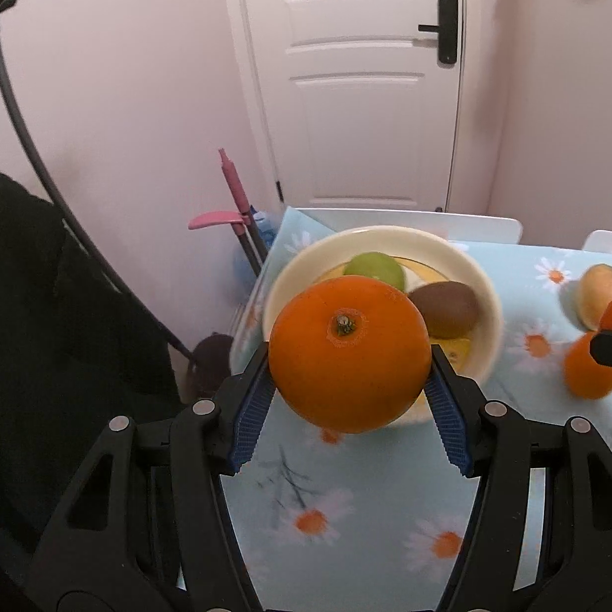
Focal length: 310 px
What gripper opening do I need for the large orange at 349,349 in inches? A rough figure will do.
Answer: roughly 2 inches
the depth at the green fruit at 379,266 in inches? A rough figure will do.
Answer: roughly 10 inches
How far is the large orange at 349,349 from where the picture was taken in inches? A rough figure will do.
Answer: roughly 3 inches
